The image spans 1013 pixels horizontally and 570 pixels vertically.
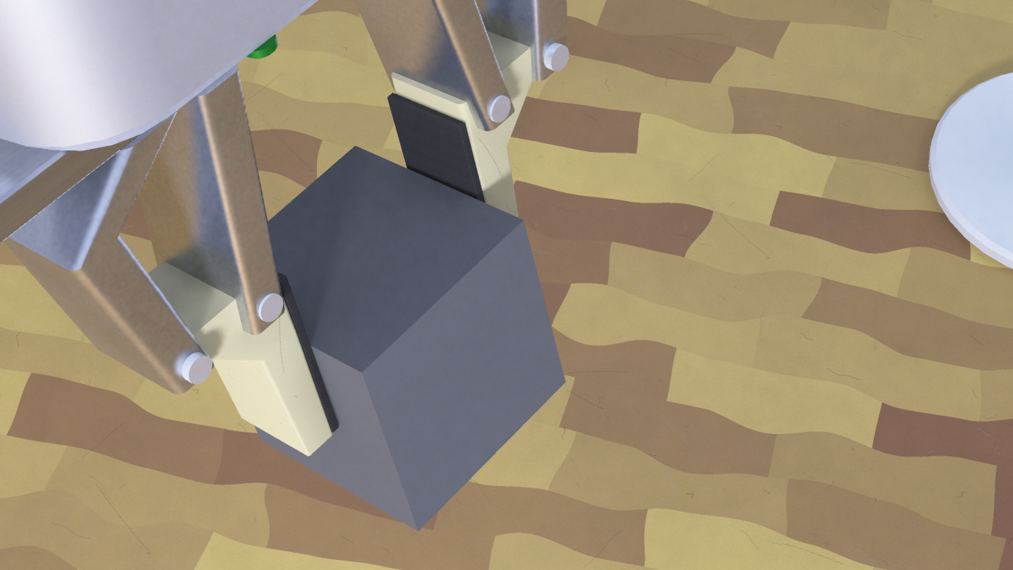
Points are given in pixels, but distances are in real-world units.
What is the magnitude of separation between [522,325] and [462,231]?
0.068ft

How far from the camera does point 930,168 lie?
0.83m

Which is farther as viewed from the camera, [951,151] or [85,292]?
[951,151]

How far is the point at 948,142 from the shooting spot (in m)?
0.83

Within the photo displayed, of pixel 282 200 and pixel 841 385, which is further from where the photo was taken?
pixel 282 200

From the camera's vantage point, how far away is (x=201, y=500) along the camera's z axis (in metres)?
0.74

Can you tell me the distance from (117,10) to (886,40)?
662mm

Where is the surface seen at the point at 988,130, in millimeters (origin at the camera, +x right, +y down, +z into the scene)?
(193, -62, 839)

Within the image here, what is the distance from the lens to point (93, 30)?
0.845 ft

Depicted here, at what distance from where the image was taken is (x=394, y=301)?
332mm

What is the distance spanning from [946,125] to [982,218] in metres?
0.05

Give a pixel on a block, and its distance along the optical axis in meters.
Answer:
(413, 330), 0.329 meters

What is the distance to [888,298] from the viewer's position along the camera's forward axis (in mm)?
794

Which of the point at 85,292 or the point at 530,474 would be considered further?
the point at 530,474

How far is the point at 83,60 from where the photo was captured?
0.26 m

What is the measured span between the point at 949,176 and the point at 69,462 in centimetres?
35.5

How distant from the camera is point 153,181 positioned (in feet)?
1.02

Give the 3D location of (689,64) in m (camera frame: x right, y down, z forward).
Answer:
(0.077, -0.092, 0.874)
